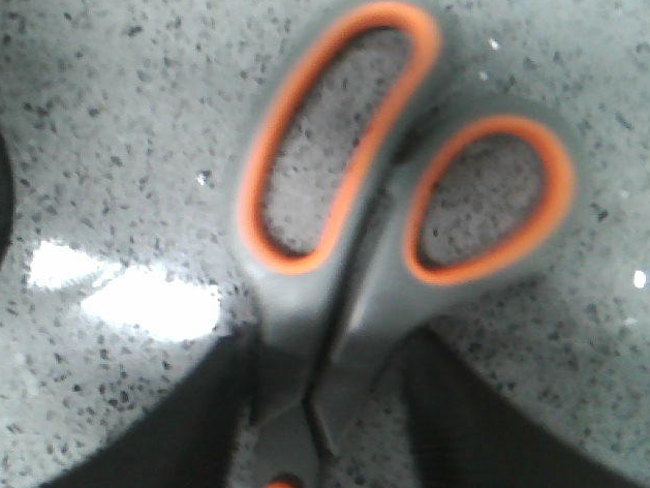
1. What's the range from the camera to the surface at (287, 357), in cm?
Around 11.8cm.
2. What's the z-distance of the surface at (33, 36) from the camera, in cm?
Roughly 12.0cm from the viewpoint.
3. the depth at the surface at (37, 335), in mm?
Approximately 123mm.
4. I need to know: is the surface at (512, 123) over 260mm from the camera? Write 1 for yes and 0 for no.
0
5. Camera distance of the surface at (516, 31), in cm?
The depth is 12.3cm.
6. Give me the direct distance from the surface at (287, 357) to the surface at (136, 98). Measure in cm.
About 7.1cm apart.
